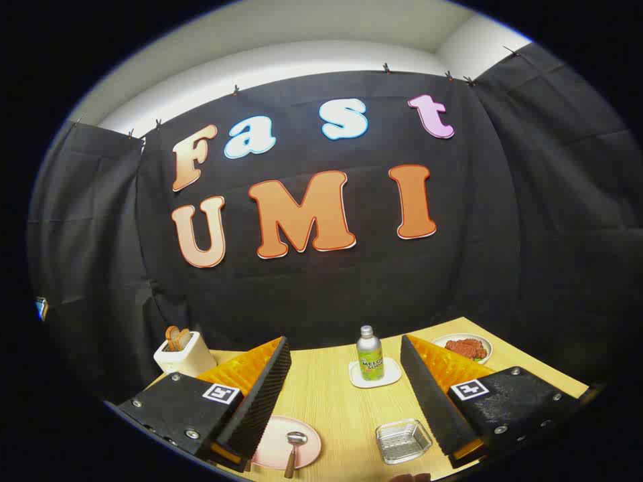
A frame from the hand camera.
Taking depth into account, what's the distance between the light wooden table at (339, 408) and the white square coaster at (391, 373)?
about 179 mm
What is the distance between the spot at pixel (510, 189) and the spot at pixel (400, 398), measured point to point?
about 1010 mm
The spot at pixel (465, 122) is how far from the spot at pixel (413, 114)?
about 273 mm
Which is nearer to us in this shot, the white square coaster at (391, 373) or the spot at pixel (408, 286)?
the white square coaster at (391, 373)
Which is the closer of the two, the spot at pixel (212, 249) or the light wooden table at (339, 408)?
the light wooden table at (339, 408)
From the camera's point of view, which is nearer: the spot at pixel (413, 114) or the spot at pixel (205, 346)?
the spot at pixel (205, 346)
